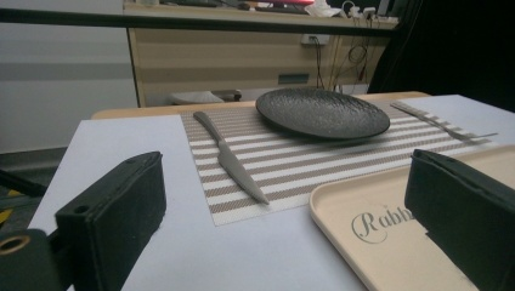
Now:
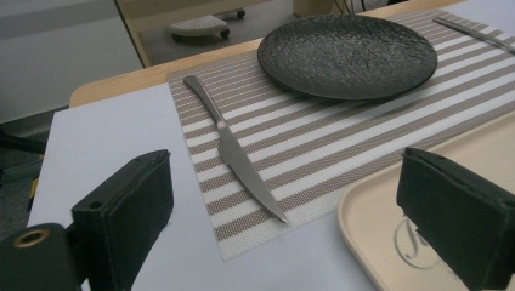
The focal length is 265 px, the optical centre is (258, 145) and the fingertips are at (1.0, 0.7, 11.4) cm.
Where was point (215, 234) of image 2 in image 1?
[210, 209]
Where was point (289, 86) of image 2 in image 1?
[279, 124]
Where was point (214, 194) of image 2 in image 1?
[211, 185]
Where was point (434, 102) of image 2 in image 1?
[387, 151]
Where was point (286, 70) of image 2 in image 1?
[277, 116]
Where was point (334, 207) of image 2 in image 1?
[307, 202]
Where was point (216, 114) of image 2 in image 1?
[218, 136]
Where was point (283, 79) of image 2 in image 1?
[275, 119]
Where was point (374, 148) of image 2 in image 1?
[341, 172]
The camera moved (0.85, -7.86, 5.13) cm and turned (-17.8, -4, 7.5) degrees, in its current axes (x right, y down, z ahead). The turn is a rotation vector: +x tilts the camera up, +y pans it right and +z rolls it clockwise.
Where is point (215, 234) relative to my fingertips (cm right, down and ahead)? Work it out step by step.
In image 1: (210, 209)
Lens distortion: small
Corrected for the turn = (210, 209) rotated by (17.8, 4, -7.5) degrees = (233, 130)
Parallax in y = 130 - 234 = -104 px
Pixels from centre = 130 - 145 = -15 px
Depth = (focal length * move down - pixels from centre * move ahead) / parallax = (265 * (-7.86) - (-15) * 5.13) / (-104) = (-2082.9 - (-76.95)) / (-104) = -2005.95 / (-104) = 19.3 cm
Right of the camera = (x - centre x) * depth / focal length = (215 - 258) * 19.3 / 265 = -3.1 cm
Down from the camera = (y - centre y) * depth / focal length = (234 - 145) * 19.3 / 265 = 6.5 cm
Offset = (right, down, depth) - fingertips = (-3.1, 6.5, 19.3) - (1.0, 0.7, 11.4) = (-4.1, 5.8, 7.9) cm
Between the fingers? no
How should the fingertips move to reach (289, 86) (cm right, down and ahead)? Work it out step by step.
In image 1: (279, 124)
Lens distortion: small
Corrected for the turn = (279, 124) rotated by (17.8, 4, -7.5) degrees = (291, 32)
Parallax in y = 32 - 86 = -54 px
Pixels from centre = 32 - 145 = -113 px
Depth = (focal length * move down - pixels from centre * move ahead) / parallax = (265 * (-7.86) - (-113) * 5.13) / (-54) = (-2082.9 - (-579.69)) / (-54) = -1503.21 / (-54) = 27.8 cm
Right of the camera = (x - centre x) * depth / focal length = (289 - 258) * 27.8 / 265 = 3.3 cm
Down from the camera = (y - centre y) * depth / focal length = (86 - 145) * 27.8 / 265 = -6.2 cm
Offset = (right, down, depth) - fingertips = (3.3, -6.2, 27.8) - (1.0, 0.7, 11.4) = (2.3, -6.9, 16.4) cm
Between the fingers? no
